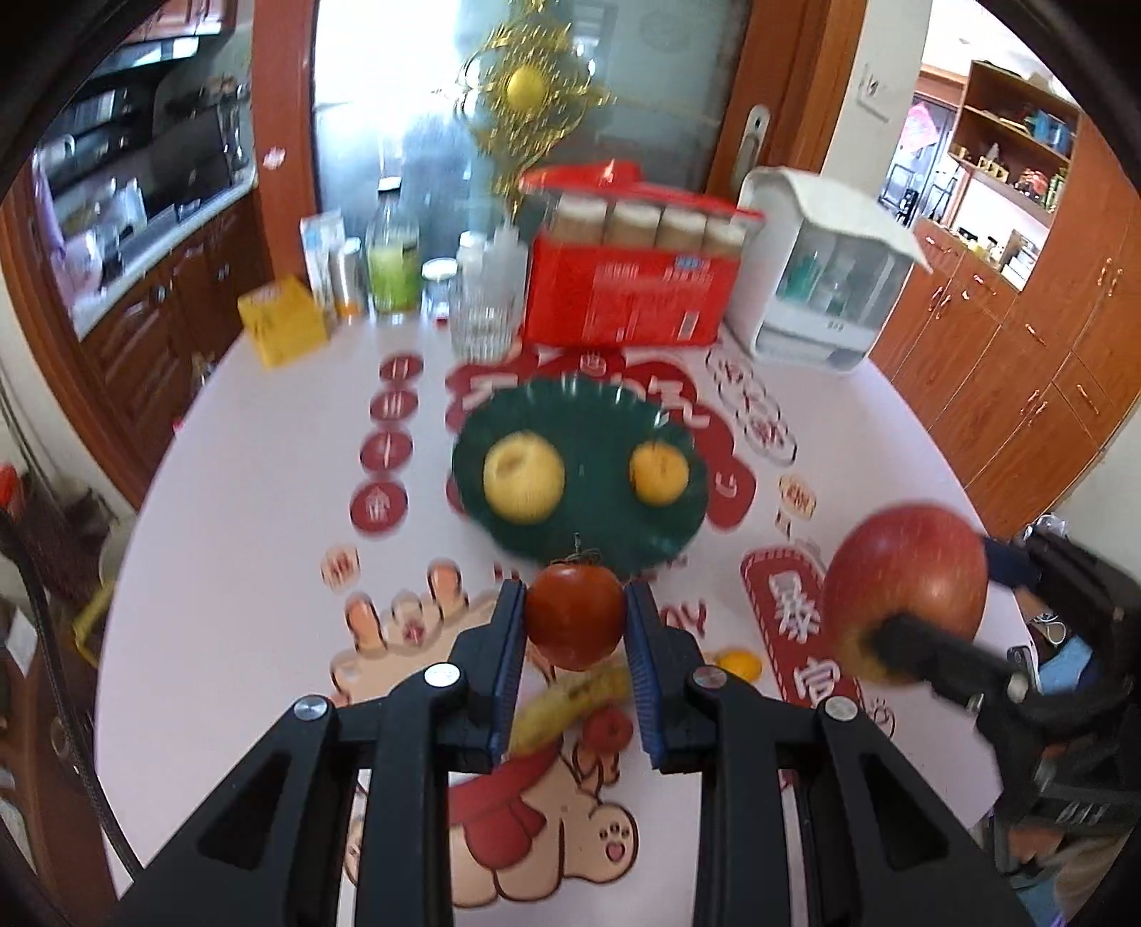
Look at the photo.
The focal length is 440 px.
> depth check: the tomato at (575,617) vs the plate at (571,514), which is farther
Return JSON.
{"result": "plate"}
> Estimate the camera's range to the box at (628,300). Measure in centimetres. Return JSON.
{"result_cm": 50.0}
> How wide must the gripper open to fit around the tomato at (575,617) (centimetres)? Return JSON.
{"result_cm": 3.0}
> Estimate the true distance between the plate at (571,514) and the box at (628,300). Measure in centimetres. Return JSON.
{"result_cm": 28.4}
